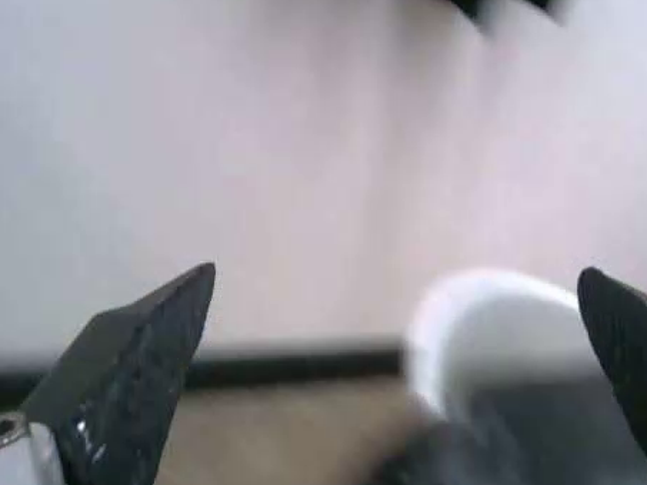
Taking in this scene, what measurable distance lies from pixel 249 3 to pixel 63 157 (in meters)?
0.189

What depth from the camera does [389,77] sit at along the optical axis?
492mm

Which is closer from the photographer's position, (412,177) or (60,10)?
(60,10)

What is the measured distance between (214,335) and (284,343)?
93 millimetres

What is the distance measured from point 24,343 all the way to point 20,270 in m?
0.068

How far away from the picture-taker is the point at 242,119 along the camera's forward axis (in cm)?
45.8

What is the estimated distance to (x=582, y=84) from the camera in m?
0.590

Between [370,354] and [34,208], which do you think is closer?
[34,208]

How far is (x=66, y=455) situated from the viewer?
7.3cm

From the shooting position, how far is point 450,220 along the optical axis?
0.619m

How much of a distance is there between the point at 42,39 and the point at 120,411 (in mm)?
368

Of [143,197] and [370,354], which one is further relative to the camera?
[370,354]

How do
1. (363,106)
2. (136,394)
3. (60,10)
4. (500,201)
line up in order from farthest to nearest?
(500,201), (363,106), (60,10), (136,394)

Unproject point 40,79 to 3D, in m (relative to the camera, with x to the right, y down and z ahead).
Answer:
(-0.223, -0.096, 0.386)

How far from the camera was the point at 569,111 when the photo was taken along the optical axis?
0.604 meters

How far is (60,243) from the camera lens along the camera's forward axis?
0.449m

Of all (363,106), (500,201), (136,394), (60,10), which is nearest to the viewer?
(136,394)

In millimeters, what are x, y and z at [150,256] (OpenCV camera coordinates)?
(-176, 11, 488)

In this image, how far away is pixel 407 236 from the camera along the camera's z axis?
60.4 centimetres

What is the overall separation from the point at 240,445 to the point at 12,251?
0.264 m

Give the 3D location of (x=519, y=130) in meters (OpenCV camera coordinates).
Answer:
(0.255, -0.109, 0.589)

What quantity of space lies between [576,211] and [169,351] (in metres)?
0.751

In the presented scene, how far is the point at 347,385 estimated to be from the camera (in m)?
0.625
